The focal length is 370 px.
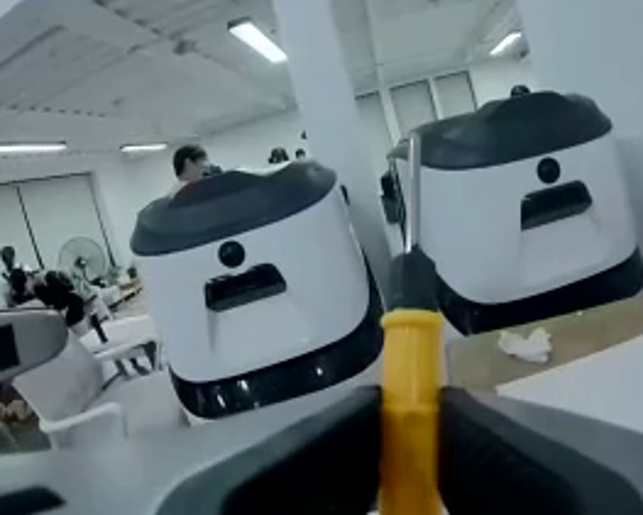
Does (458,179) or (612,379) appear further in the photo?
(458,179)

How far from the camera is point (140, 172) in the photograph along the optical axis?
15.113ft

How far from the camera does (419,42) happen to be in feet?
11.80

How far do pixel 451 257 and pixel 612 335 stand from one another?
0.37 metres

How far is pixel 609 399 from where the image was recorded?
0.920 feet

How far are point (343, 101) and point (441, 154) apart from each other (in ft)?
2.85

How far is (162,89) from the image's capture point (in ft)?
13.68

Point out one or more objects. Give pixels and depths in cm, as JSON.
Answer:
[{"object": "handle", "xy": [411, 494], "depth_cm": 10.2}]

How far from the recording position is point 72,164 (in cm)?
455.3

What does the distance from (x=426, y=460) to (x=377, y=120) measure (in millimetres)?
4366

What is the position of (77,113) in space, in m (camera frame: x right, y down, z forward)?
(-3.179, -1.694, 4.257)

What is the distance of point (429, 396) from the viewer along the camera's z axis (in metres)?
0.10

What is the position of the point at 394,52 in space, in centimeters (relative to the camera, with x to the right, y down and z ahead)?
(75.0, -230.3, 369.0)

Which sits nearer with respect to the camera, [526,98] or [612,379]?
[612,379]

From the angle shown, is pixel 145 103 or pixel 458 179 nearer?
pixel 458 179

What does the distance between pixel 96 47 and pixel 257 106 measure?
75.00 inches

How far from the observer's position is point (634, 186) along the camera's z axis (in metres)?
0.81

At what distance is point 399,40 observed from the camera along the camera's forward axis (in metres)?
3.62
